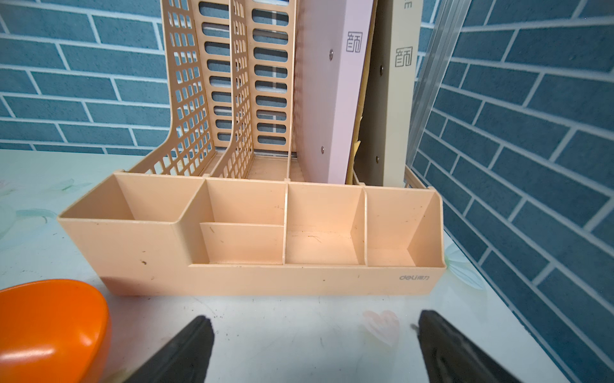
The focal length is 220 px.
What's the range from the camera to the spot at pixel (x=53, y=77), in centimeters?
39.3
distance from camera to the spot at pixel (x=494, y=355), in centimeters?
20.8
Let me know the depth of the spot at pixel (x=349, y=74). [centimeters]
17.9
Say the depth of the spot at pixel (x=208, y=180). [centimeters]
21.5
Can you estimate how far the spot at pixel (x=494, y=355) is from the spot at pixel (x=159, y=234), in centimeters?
32.4
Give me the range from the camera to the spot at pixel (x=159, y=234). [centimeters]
17.2
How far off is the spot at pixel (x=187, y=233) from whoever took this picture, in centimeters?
18.4
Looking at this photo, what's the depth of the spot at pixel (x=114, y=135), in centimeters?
44.7
